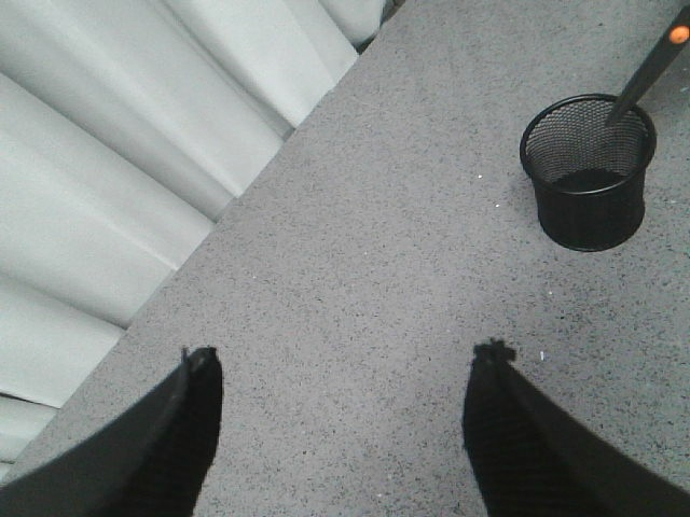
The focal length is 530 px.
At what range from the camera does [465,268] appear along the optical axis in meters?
0.481

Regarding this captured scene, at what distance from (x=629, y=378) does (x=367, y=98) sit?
1.338 ft

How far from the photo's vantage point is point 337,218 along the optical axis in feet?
1.861

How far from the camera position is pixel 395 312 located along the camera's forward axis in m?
0.487

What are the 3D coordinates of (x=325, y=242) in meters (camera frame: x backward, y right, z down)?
(-0.558, -0.022, 0.006)

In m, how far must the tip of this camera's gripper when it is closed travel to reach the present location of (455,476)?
0.332

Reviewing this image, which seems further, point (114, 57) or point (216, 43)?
point (216, 43)

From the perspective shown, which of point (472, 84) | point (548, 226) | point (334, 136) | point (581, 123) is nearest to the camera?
point (581, 123)

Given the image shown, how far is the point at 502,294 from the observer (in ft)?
1.494

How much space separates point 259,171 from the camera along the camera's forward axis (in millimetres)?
649

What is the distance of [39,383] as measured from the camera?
560mm

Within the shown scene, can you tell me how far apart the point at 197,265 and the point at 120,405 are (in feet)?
0.545

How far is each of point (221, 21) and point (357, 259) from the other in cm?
28.0

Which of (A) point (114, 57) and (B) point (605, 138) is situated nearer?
(B) point (605, 138)

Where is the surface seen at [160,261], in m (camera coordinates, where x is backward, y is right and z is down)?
(-0.603, -0.210, 0.027)

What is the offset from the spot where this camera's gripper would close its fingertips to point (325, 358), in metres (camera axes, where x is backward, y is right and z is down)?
(-0.376, -0.019, 0.079)

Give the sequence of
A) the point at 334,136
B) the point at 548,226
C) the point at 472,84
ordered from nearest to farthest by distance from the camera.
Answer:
the point at 548,226 < the point at 472,84 < the point at 334,136

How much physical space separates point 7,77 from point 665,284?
54.3cm

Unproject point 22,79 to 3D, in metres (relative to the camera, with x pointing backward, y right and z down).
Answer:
(-0.450, -0.271, -0.132)

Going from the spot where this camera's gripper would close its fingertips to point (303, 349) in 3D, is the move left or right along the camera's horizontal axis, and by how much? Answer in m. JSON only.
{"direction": "left", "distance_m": 0.040}

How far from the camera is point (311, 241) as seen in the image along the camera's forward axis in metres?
0.566

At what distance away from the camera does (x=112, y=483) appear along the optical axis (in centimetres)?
6.6

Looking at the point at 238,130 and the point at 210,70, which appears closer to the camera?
the point at 210,70

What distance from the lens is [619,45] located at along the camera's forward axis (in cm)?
53.2

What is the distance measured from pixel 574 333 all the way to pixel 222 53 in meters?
0.445

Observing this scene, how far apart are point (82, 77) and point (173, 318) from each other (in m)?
0.261

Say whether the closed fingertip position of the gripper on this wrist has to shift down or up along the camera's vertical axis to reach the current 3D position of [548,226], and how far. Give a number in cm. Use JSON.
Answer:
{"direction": "up", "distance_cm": 4.2}
